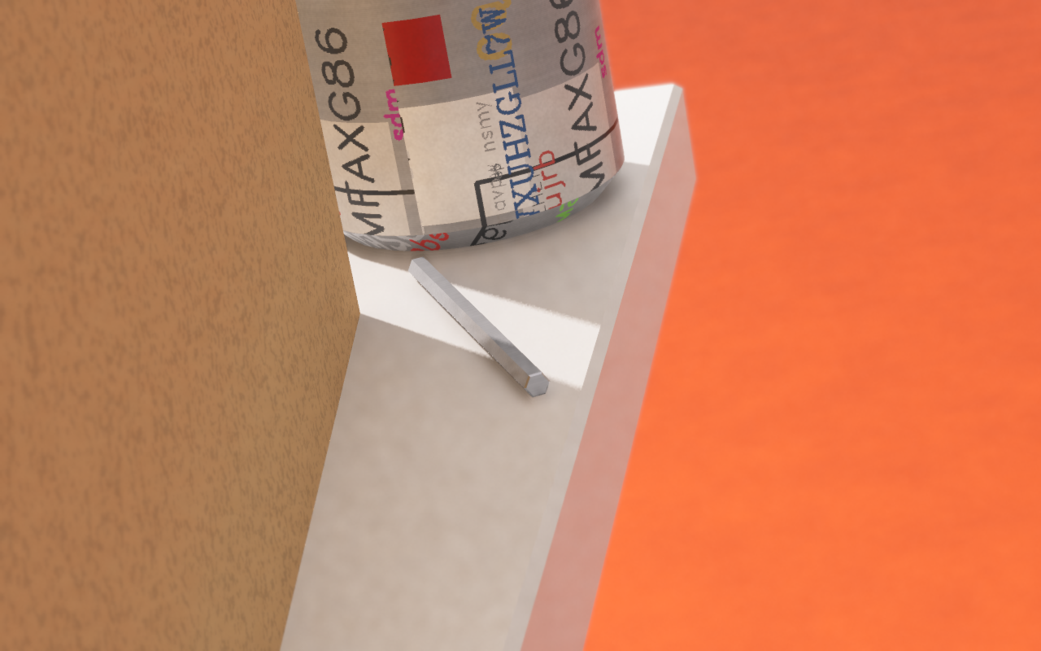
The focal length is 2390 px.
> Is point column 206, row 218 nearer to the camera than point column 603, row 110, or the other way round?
point column 206, row 218
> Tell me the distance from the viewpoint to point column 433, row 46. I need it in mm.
roughly 525 millimetres
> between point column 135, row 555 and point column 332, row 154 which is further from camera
point column 332, row 154
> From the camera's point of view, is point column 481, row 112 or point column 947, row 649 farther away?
point column 947, row 649
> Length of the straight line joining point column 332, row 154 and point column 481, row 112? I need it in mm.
roughly 39 millimetres
